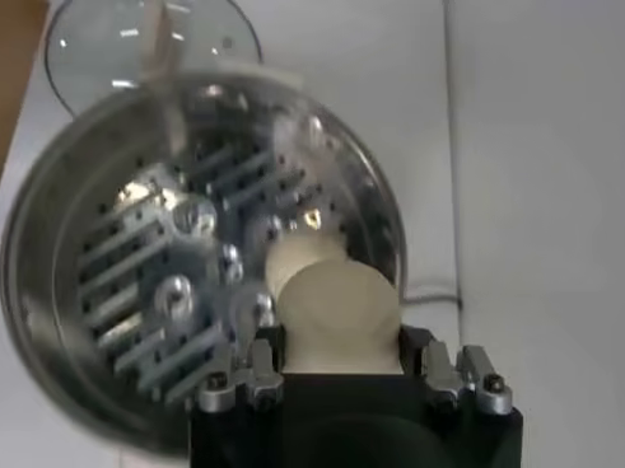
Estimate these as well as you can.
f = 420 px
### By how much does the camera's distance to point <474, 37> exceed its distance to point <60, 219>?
~0.282 metres

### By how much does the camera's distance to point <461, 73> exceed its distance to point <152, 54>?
~0.139 metres

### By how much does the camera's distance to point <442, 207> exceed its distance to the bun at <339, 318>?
~0.406 metres

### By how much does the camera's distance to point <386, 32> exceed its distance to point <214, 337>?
~0.332 metres

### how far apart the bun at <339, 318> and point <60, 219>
~0.266 metres

